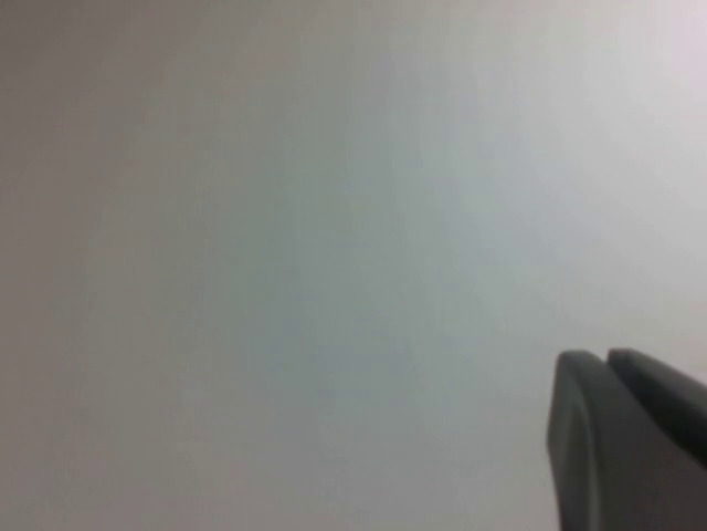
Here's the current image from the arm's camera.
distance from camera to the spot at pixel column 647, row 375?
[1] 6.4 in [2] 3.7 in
[2] 3.7 in
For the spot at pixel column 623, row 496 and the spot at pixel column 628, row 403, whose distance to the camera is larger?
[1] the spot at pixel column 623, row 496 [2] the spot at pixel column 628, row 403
[2] the spot at pixel column 628, row 403
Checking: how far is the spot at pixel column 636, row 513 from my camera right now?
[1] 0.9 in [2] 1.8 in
[2] 1.8 in
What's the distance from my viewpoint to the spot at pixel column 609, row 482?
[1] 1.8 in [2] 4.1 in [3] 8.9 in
[1] 1.8 in
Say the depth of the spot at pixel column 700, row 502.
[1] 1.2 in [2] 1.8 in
[2] 1.8 in
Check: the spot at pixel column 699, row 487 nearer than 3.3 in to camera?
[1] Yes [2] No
[1] Yes
